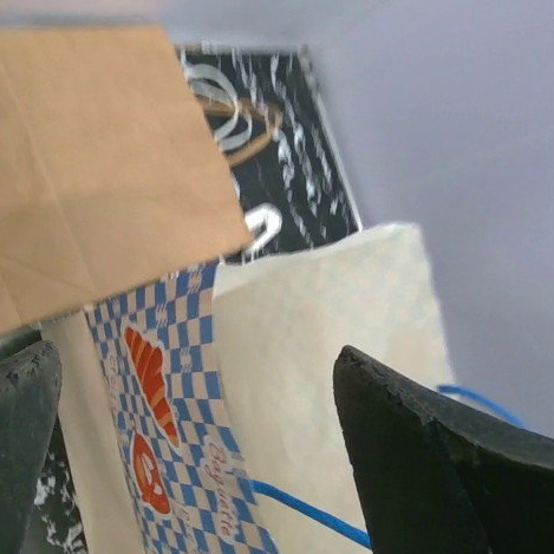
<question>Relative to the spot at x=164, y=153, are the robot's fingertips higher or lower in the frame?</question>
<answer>Lower.</answer>
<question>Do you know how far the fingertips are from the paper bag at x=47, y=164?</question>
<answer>33.8 cm.</answer>
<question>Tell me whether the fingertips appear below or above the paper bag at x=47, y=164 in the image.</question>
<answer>Below.</answer>
